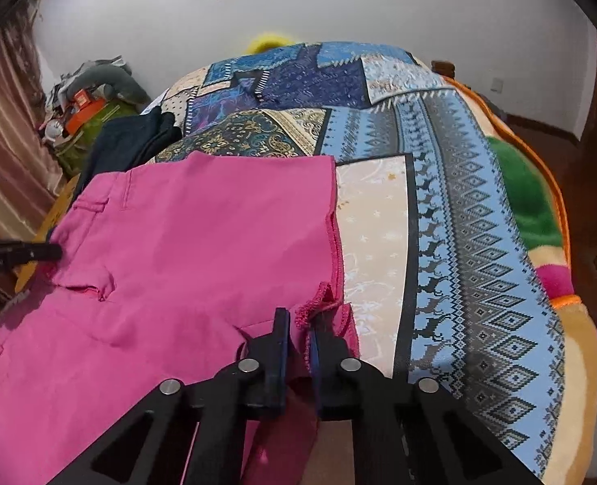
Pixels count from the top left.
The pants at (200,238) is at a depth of 19 cm.
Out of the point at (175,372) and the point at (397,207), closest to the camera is the point at (175,372).
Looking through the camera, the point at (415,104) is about 25 cm away.
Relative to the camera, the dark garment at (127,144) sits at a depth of 34 cm.
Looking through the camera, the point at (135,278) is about 17 cm away.
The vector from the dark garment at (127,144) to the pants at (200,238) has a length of 32 cm.
